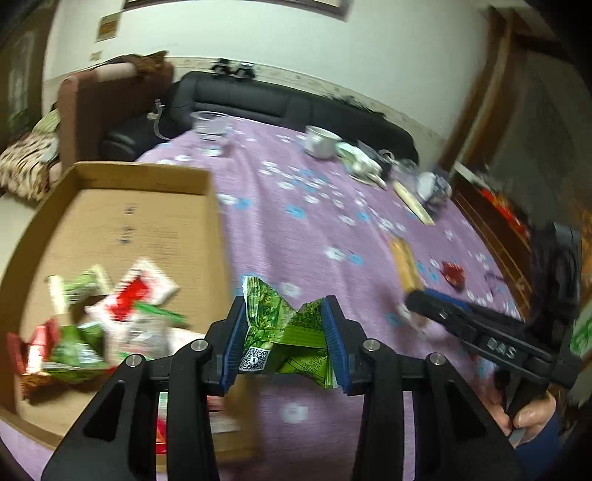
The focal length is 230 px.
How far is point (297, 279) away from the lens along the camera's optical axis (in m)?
0.234

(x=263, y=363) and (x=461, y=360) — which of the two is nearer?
(x=263, y=363)

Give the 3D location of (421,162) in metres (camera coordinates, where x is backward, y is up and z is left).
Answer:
(-1.668, 0.711, -1.219)

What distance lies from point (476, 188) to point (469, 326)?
137.1 centimetres

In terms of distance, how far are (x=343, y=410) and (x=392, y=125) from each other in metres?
1.778

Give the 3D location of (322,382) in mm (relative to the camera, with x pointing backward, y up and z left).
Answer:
(-91, -65, -18)

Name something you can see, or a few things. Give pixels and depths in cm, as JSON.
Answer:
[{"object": "biscuit packet", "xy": [405, 259], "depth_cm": 18.0}, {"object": "shallow cardboard box", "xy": [148, 222], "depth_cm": 22.0}, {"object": "crumpled green snack packet", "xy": [281, 333], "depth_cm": 9.5}]

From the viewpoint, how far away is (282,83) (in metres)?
1.377

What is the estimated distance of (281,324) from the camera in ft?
0.325

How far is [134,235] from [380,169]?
1.852 feet

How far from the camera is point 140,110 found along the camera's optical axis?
41.71 inches

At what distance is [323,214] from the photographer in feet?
1.126

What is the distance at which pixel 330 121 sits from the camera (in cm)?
134.4

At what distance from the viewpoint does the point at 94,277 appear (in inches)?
5.66

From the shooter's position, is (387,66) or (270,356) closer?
(270,356)

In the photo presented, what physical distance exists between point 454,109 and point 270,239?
2147mm

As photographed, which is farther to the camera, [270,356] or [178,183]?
[178,183]

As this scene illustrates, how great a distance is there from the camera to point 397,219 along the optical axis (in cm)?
41.4
